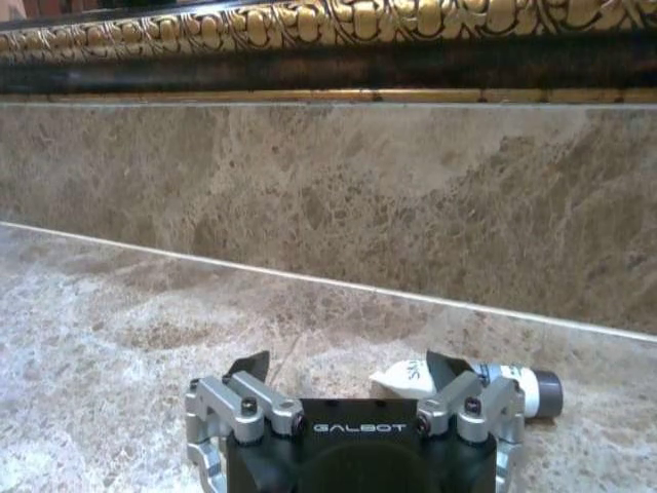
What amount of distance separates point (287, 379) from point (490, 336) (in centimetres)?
15.5

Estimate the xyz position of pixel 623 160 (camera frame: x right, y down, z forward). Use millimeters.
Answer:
(182, -43, 206)

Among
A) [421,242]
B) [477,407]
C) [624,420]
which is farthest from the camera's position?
[421,242]

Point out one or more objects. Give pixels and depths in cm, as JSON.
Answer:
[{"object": "white tube", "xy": [414, 378], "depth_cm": 21.7}, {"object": "counter", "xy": [123, 308], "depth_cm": 31.7}]

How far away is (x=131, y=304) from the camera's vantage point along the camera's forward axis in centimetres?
31.9

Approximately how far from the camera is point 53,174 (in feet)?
1.275

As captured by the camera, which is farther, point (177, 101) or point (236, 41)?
point (177, 101)

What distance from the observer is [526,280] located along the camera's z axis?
254mm

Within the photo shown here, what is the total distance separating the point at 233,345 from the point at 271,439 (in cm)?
16.1

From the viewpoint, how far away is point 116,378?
0.258m

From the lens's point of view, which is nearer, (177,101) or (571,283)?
(571,283)

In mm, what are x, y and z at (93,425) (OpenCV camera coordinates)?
(-165, 90, 231)

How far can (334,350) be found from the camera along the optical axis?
25.9cm

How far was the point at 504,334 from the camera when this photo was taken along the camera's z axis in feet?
0.835

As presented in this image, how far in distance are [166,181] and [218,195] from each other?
0.060 meters

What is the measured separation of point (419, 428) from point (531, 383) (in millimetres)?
118

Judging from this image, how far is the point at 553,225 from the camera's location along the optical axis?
0.765ft

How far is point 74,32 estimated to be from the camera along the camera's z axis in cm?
28.7
